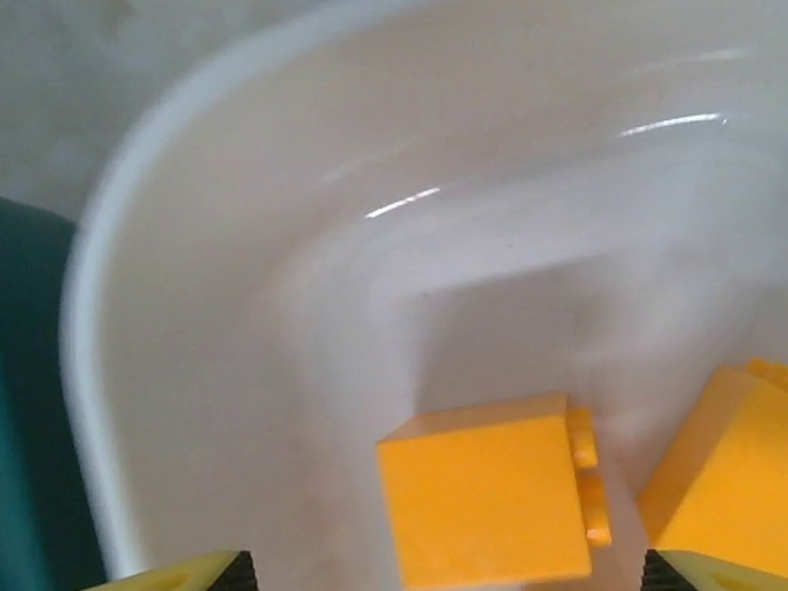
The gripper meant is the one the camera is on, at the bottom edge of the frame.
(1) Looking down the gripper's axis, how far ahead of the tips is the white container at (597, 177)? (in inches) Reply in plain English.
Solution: The along-axis distance from the fingertips to the white container at (597, 177) works out to 2.8 inches.
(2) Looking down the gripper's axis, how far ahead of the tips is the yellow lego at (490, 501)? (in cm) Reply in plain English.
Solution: To be level with the yellow lego at (490, 501), the gripper must still advance 2.8 centimetres.
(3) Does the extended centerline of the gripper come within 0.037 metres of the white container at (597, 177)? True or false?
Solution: false
